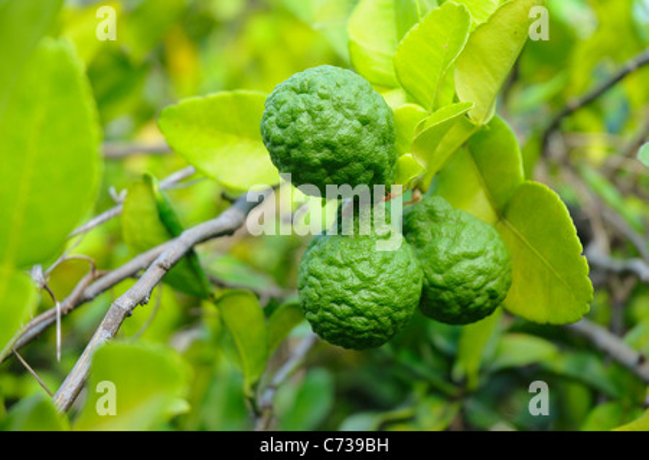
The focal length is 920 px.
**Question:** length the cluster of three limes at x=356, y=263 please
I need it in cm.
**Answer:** approx. 11.3 centimeters

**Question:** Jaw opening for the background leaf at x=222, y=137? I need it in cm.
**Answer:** approx. 4.1 centimeters

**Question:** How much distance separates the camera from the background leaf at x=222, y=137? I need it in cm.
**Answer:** approx. 39.9 centimeters

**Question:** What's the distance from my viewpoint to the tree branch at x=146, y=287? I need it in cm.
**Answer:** approx. 34.4 centimeters

